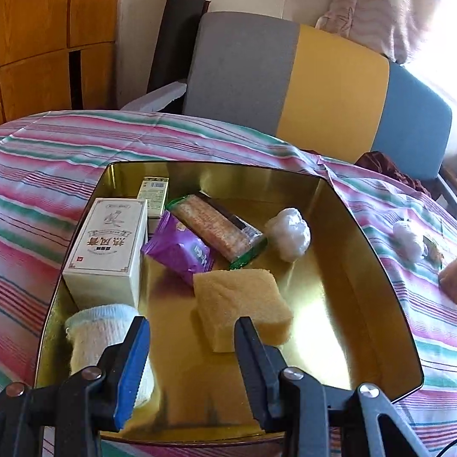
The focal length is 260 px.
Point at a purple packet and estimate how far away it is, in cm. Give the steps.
Location: (179, 249)
Edge pixels: (169, 268), (193, 233)
Apparent span = sqrt((193 - 169)**2 + (268 - 233)**2) = 42 px
Physical span ~ 3.8 cm
Depth = focal length * physical span / apparent span = 260 * 3.8 / 42 = 23.5 cm
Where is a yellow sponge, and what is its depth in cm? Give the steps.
Location: (240, 305)
Edge pixels: (198, 314), (286, 302)
Apparent span = sqrt((286 - 198)**2 + (314 - 302)**2) = 89 px
Physical span ~ 6.7 cm
Depth = focal length * physical span / apparent span = 260 * 6.7 / 89 = 19.6 cm
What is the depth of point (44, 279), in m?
0.229
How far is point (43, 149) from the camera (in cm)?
41.2
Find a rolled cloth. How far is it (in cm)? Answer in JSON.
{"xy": [98, 335], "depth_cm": 15.1}
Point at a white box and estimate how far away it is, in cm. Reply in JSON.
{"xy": [108, 249], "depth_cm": 19.0}
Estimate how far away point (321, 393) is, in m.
0.065
